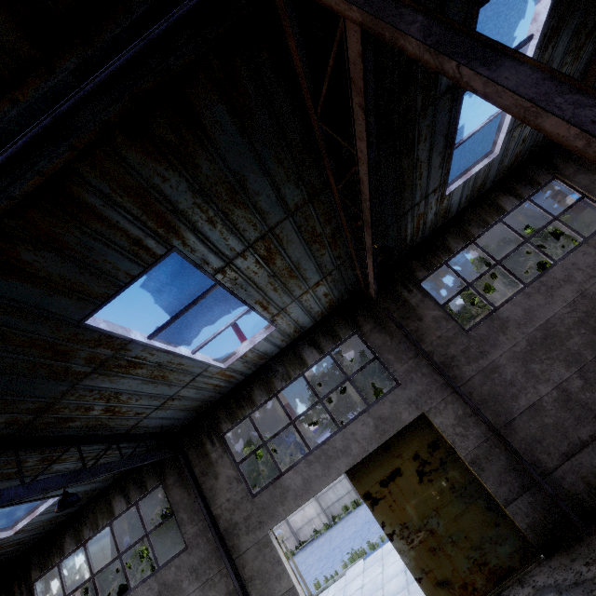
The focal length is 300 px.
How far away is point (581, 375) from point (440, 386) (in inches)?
135

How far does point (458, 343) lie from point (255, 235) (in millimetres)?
6778

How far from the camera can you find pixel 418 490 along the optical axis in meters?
8.06

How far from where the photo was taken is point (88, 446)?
716 cm

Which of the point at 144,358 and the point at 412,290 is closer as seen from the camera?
the point at 144,358

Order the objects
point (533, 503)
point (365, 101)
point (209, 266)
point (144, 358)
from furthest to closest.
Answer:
point (533, 503) > point (144, 358) > point (209, 266) > point (365, 101)

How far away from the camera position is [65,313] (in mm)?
4543

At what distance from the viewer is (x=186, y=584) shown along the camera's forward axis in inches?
339

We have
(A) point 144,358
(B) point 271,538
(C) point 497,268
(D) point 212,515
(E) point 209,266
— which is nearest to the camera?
(E) point 209,266

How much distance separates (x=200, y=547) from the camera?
8805 millimetres

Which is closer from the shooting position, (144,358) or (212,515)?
(144,358)

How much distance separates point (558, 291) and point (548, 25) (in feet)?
20.6

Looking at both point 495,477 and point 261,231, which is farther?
point 495,477

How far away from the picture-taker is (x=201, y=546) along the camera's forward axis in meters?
8.80

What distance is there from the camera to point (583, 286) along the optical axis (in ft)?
27.3

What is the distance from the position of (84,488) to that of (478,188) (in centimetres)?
1554

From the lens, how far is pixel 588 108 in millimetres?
1573

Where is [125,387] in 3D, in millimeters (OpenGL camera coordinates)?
(-3899, -2028, -6727)

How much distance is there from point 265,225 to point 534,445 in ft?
28.1

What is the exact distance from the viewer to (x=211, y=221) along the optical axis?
4801 millimetres

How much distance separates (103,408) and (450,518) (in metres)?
9.02

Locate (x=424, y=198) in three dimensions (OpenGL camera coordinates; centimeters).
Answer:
(340, 267, -803)

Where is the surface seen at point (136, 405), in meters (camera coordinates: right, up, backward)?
(-4.08, -2.71, -7.52)
